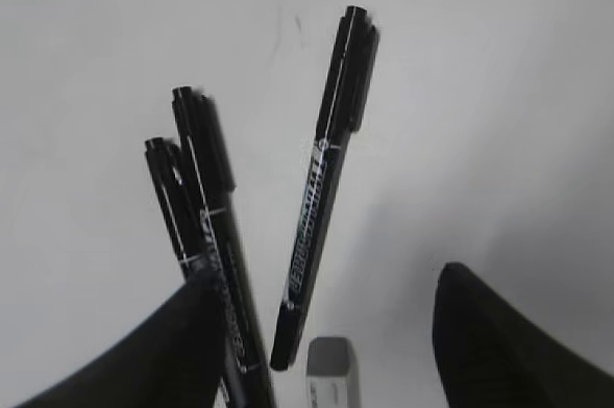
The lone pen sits 2.8 inches from the gripper's fingertips.
